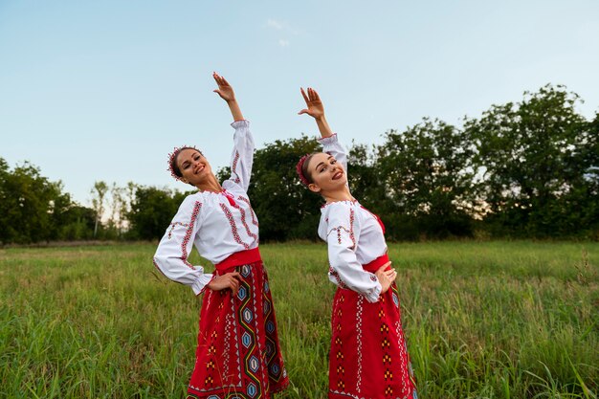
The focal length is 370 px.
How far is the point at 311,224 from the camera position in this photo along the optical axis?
96.5 ft

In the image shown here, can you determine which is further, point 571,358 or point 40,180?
point 40,180

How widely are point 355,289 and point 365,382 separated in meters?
0.53

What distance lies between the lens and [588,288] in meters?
5.29

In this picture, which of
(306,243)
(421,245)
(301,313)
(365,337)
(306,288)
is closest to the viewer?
(365,337)

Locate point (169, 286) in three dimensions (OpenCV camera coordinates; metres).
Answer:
(-2.10, 1.41, 6.00)

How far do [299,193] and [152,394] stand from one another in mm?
28638

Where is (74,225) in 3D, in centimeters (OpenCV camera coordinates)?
(-2911, 334, 4775)

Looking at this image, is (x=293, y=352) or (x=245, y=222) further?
(x=293, y=352)

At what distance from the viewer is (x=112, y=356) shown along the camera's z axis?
9.98 ft

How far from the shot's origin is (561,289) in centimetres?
521

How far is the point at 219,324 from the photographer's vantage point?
222 cm

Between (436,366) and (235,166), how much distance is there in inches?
88.5

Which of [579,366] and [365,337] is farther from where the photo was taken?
[579,366]

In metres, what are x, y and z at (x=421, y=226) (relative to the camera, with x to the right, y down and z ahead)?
(8.86, 1.95, 26.86)

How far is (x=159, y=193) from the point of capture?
46.2 meters

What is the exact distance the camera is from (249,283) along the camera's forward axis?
2.34 metres

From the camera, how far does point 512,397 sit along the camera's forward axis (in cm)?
257

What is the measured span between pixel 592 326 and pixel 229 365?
10.9 ft

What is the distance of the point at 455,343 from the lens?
329cm

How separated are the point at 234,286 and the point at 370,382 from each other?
0.91m

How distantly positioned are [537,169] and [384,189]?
10252 millimetres

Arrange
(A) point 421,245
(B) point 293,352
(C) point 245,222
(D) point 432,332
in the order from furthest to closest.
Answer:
(A) point 421,245 > (D) point 432,332 > (B) point 293,352 > (C) point 245,222
